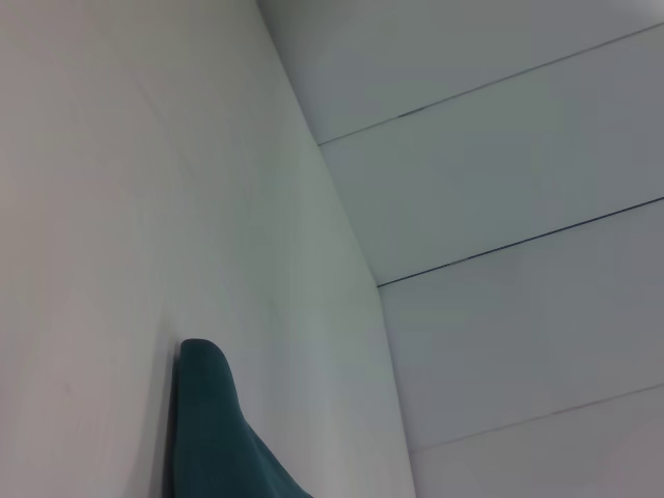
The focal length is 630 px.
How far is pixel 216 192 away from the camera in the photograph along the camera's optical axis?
19.45 inches

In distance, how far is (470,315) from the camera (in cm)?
121.6

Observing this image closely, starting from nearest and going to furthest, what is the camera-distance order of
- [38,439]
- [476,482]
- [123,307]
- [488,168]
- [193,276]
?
[38,439] < [123,307] < [193,276] < [476,482] < [488,168]

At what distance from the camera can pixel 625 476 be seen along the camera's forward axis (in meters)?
0.939

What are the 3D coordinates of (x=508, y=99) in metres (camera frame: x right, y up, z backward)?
(0.306, 0.257, -1.060)

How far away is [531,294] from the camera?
1.194 metres

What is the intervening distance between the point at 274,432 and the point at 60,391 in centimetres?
23.4

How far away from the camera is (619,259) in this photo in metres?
1.170

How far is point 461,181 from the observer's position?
3.830ft

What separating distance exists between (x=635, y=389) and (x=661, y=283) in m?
0.210

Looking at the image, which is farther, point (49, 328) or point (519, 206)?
point (519, 206)

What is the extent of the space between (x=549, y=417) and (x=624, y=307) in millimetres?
242

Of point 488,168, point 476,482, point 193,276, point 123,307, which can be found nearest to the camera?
point 123,307

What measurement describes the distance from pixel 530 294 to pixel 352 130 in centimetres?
45.8

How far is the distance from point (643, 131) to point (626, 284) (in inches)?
10.63

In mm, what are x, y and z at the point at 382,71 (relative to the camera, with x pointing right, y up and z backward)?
(92, 294, -1023)

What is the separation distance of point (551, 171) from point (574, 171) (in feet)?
0.136

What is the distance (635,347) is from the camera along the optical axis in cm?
105.9

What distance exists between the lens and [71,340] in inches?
10.07

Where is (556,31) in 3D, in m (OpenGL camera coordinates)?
(0.358, 0.343, -0.987)

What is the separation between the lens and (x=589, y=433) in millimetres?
999

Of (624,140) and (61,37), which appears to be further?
(624,140)

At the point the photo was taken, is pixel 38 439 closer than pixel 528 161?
Yes
